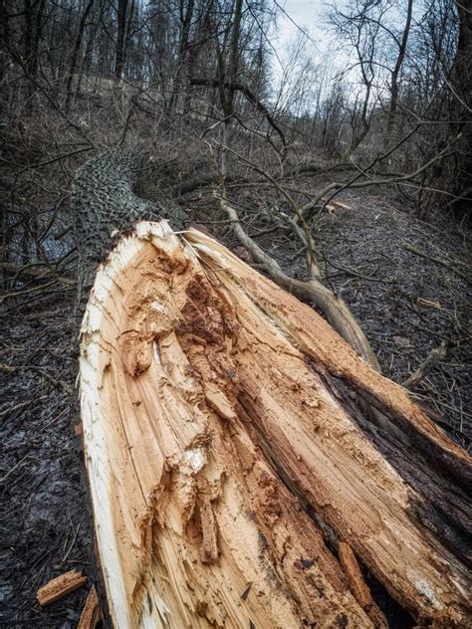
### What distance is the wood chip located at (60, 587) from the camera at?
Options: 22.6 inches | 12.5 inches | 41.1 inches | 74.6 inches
41.1 inches

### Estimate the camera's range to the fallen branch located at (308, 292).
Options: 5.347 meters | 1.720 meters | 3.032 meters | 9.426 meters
1.720 meters

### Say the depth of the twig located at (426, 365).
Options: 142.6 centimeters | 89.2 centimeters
142.6 centimeters

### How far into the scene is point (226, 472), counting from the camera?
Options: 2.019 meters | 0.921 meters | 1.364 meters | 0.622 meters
0.921 meters

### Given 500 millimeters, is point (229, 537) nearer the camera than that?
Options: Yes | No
No

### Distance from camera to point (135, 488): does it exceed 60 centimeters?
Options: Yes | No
Yes

